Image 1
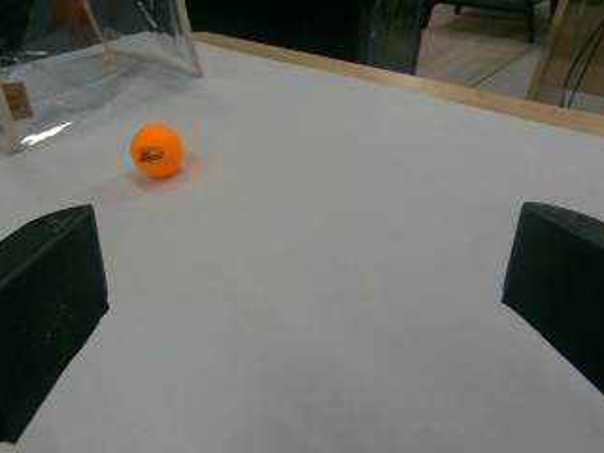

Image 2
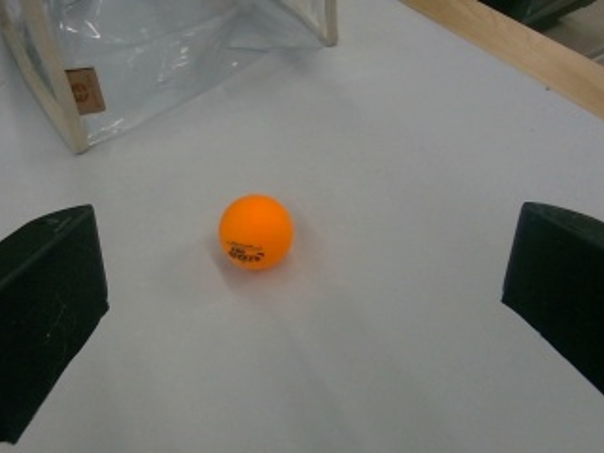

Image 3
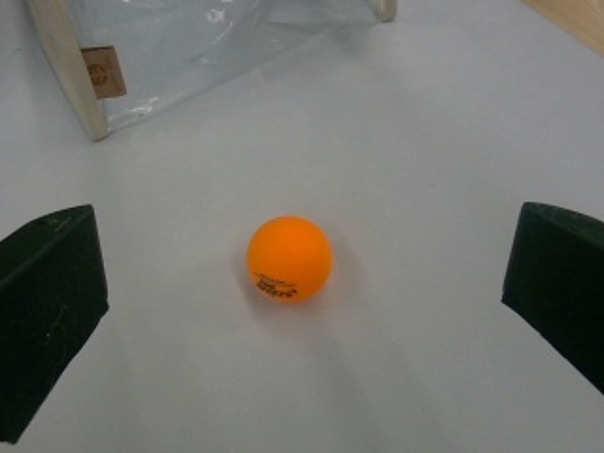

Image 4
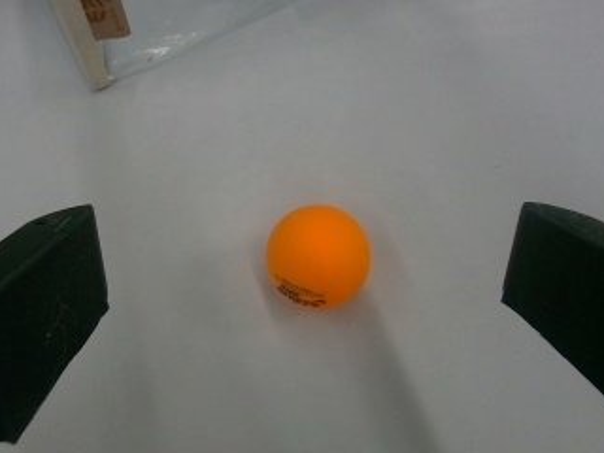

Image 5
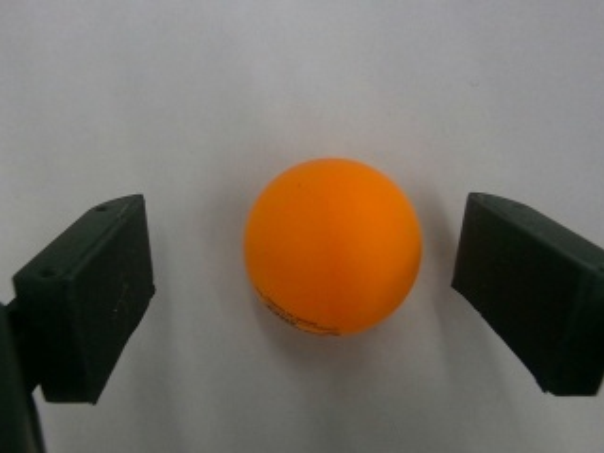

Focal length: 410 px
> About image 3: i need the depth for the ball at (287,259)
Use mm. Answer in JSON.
{"result_mm": 176}
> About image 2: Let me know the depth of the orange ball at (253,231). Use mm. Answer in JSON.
{"result_mm": 204}
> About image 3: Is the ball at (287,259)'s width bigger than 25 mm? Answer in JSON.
{"result": true}
